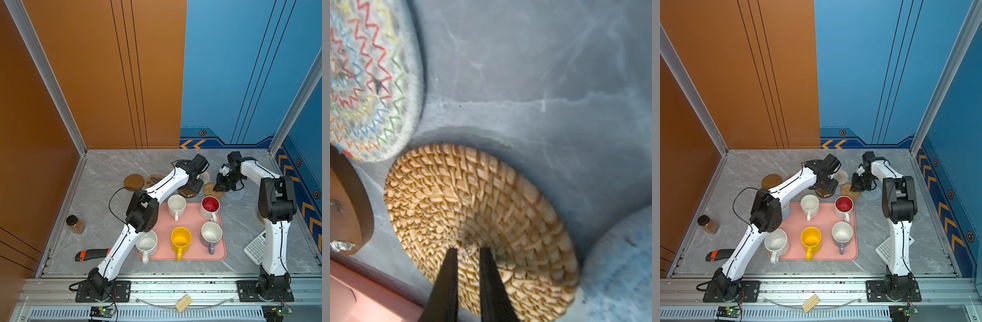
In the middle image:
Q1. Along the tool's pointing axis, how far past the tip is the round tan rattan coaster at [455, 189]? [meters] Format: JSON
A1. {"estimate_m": 0.01}

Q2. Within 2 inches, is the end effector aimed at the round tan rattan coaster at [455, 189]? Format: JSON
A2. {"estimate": true}

